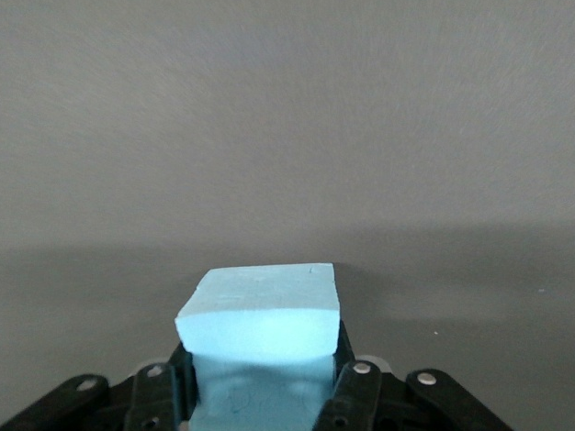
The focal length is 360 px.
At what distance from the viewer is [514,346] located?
188 millimetres

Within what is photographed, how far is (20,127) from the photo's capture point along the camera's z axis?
0.616 ft

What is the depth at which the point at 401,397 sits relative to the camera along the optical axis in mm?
108

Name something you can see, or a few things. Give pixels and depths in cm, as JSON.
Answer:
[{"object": "blue block", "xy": [262, 312], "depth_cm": 12.7}]

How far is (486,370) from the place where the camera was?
0.625 ft

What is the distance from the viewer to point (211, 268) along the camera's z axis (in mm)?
190

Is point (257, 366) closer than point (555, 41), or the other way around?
point (257, 366)

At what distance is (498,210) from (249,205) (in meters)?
0.13

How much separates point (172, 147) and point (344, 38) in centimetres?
10.0

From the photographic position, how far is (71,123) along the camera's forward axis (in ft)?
0.61

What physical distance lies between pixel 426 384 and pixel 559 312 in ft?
0.42

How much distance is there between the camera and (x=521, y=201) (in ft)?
0.58

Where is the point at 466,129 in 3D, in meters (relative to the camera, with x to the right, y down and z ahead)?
(0.087, -0.042, 0.173)

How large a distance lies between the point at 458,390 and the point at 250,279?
88mm

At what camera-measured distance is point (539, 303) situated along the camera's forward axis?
0.603 feet

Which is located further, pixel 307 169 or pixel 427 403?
pixel 307 169

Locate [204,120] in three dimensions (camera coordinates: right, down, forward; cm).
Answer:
(-4.2, -4.8, 18.1)

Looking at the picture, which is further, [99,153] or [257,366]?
[99,153]
